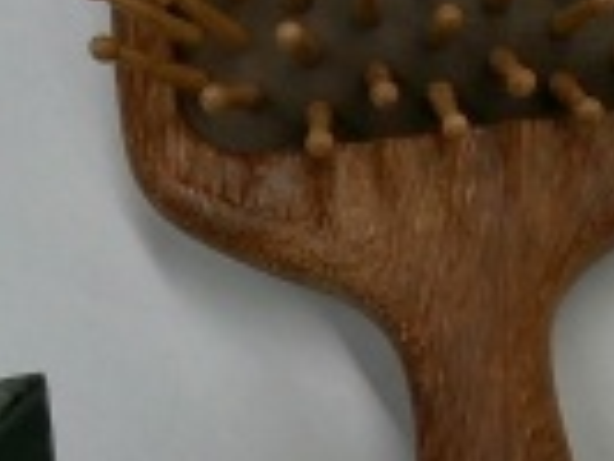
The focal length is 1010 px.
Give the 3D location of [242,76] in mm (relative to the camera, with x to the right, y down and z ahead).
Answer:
(-8, -19, 130)

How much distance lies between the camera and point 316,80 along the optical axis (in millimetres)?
129

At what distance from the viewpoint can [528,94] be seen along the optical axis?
0.12 m

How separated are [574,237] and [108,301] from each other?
63mm

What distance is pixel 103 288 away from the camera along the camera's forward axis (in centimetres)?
14.1

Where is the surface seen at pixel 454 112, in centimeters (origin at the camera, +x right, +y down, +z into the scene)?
(1.8, -1.4, 12.5)

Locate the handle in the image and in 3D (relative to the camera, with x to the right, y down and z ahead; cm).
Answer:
(491, 269), at (2.3, 0.5, 12.1)

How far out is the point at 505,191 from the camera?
0.409 feet

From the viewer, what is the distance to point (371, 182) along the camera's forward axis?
4.98 inches

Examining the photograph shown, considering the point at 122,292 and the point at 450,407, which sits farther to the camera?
the point at 122,292

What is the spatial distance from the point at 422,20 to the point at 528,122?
18mm

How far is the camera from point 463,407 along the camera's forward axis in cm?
11.4

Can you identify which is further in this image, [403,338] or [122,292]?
[122,292]

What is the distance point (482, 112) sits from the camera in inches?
5.03

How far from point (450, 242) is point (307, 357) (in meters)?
0.03

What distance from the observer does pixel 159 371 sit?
13.4 centimetres

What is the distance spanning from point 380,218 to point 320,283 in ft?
0.04
